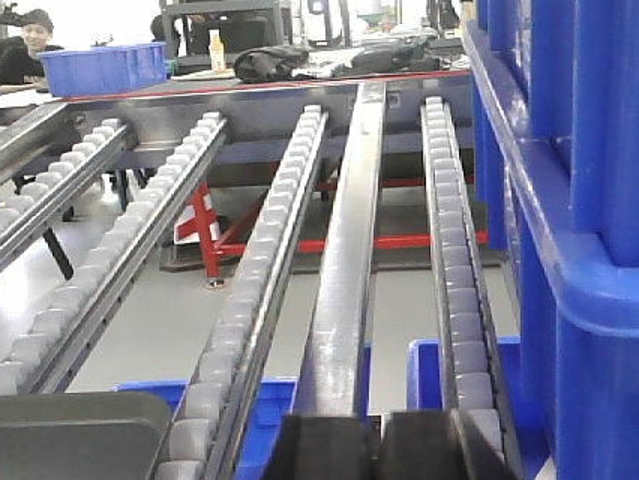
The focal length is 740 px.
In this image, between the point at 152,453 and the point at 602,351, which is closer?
the point at 602,351

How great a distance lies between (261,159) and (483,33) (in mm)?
798

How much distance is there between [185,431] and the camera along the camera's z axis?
1.488 feet

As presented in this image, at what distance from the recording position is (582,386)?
10.14 inches

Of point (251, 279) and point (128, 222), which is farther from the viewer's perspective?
point (128, 222)

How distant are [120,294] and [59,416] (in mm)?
254

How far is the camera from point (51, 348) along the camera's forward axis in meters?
0.574

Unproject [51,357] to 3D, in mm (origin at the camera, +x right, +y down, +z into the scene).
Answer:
(-200, 89, 571)

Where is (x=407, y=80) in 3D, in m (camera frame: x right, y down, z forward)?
(0.144, -0.263, 1.222)

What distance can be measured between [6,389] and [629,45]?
18.91 inches

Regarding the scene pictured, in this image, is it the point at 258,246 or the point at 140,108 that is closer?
the point at 258,246

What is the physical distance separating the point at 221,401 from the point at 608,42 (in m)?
0.345

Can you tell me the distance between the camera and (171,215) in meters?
0.903

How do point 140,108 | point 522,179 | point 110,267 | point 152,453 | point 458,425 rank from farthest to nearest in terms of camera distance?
point 140,108 > point 110,267 > point 152,453 > point 522,179 > point 458,425

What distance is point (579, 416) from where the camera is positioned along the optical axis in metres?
0.270

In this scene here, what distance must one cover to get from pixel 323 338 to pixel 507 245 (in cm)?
25.9

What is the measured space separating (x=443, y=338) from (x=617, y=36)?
13.52 inches

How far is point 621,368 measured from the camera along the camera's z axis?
0.245m

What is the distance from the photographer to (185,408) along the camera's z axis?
47.2 cm

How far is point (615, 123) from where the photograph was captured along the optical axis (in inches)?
8.32

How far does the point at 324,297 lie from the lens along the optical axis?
0.555m

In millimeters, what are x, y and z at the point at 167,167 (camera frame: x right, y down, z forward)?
(-208, -99, 1038)

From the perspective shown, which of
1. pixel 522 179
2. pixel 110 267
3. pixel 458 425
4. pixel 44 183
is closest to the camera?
pixel 458 425
